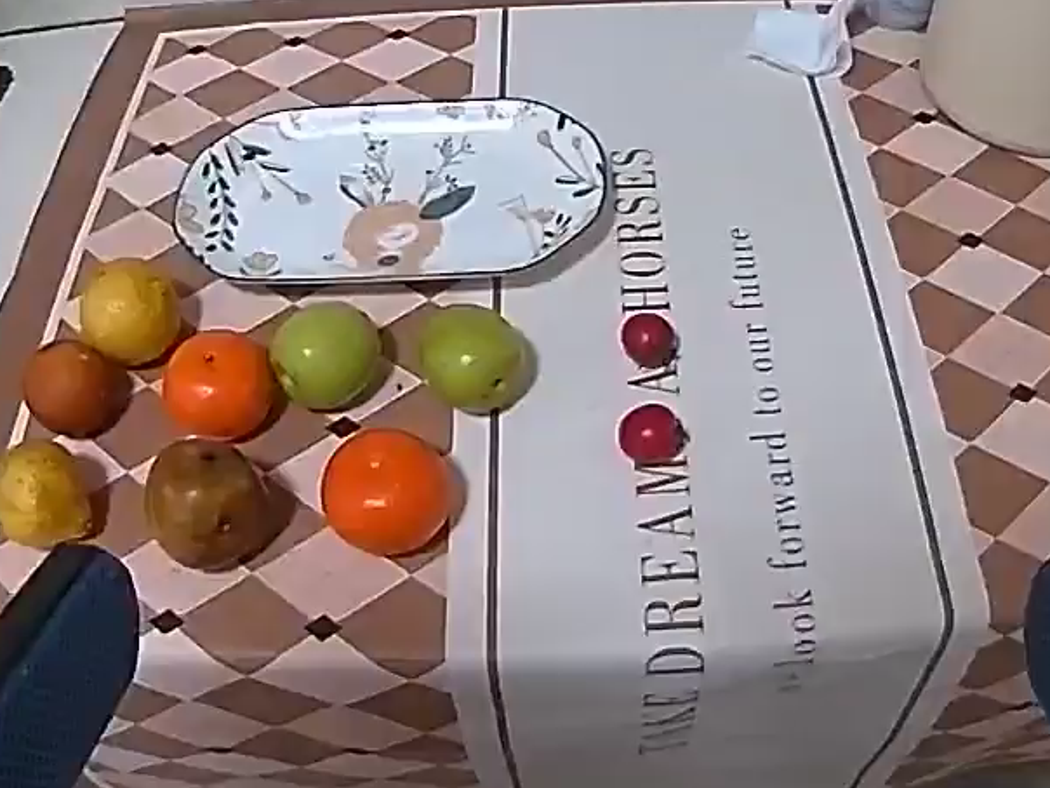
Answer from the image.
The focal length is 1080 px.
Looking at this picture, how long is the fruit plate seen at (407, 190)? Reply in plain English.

283 mm end to end.

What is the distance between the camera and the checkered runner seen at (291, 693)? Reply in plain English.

It's about 498 mm away.

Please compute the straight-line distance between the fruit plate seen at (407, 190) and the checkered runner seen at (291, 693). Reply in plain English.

Around 330 mm.

